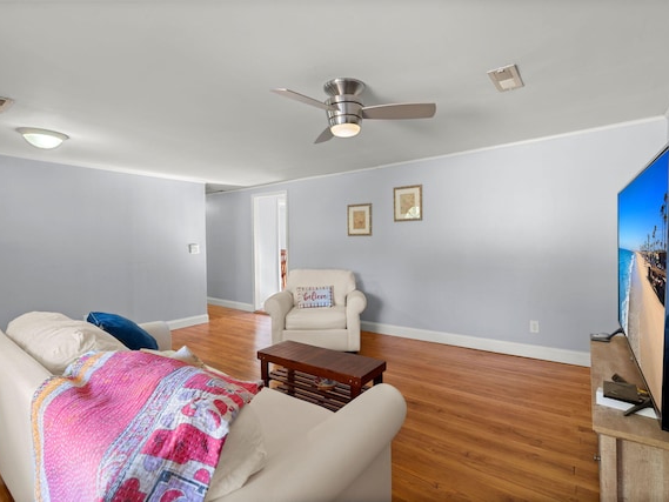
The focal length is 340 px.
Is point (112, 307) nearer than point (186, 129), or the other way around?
point (186, 129)

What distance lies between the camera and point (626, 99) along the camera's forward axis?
234 cm

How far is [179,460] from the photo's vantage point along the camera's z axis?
749 mm

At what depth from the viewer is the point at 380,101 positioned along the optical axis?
90.5 inches

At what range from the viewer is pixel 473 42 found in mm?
1643

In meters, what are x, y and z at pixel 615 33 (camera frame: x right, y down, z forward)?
(1.35, -1.04, 1.57)

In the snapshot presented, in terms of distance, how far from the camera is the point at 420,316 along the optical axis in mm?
4117

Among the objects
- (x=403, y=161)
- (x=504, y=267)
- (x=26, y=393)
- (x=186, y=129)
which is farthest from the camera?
(x=403, y=161)

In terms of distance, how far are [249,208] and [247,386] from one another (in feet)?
17.3

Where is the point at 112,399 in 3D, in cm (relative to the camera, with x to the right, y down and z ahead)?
(-60, 40, 93)

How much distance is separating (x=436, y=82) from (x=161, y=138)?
244 centimetres

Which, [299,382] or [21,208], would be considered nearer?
[299,382]

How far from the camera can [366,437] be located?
3.47 ft

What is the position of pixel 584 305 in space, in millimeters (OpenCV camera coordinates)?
(2334, 503, 3065)

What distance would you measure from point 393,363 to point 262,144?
2.54 metres

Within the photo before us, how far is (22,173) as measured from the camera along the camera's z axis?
3.73 metres

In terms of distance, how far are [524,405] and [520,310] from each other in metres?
1.22

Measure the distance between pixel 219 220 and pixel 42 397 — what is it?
5.83m

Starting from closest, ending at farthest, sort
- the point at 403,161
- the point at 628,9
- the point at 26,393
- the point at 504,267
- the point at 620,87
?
the point at 26,393, the point at 628,9, the point at 620,87, the point at 504,267, the point at 403,161

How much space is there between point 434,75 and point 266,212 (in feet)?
14.9

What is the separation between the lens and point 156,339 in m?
2.44

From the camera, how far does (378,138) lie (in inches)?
126
